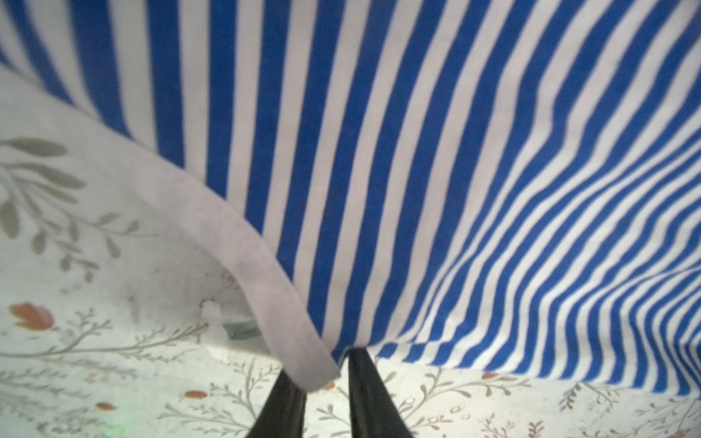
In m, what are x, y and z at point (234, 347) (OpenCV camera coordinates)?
(-0.035, 0.045, 0.091)

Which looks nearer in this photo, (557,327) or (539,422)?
(557,327)

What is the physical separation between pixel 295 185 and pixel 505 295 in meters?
0.08

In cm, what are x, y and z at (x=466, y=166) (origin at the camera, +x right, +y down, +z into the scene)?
(3.6, -1.3, 6.6)

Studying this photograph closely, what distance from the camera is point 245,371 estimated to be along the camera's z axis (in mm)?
98

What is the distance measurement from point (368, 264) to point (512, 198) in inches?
1.79

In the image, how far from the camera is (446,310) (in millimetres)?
89

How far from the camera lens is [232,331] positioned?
87 millimetres

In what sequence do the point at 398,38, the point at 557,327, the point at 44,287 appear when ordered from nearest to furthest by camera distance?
the point at 398,38 → the point at 44,287 → the point at 557,327

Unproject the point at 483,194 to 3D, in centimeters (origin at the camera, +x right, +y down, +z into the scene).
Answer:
(4.3, -0.6, 6.9)

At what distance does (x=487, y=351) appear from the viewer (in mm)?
98

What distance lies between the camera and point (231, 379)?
10.0 cm

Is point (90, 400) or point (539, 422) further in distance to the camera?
point (539, 422)

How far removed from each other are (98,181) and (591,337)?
17.5 cm

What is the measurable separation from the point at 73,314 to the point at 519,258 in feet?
0.48

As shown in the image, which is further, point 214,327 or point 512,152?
point 214,327

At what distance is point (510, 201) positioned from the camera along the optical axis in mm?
71

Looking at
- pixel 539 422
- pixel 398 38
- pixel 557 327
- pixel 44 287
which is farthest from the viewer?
pixel 539 422

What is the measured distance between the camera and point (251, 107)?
57 mm

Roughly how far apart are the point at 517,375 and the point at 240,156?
151mm

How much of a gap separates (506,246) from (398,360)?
0.185ft

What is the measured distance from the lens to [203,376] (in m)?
0.10

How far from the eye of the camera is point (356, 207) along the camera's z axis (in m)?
0.07
